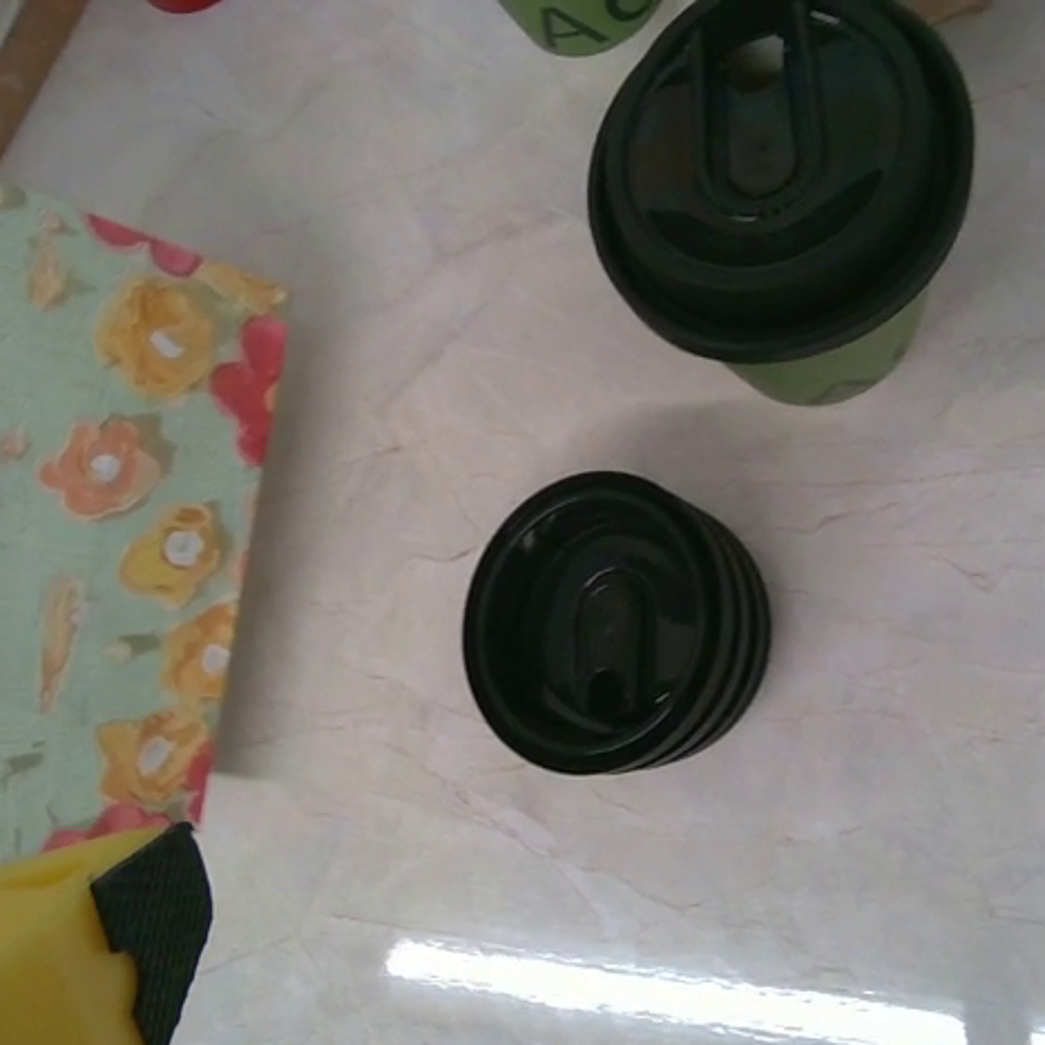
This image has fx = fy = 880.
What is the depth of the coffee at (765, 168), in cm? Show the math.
Real span ~ 8.4 cm
Endpoints: (613, 99), (949, 252)
Apparent span = sqrt((949 - 613)**2 + (252 - 99)**2) = 369 px
Depth = focal length * real span / apparent span = 880 * 8.4 / 369 = 20.0 cm
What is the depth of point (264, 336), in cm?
32.8
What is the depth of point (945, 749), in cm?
27.7
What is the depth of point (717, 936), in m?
0.294
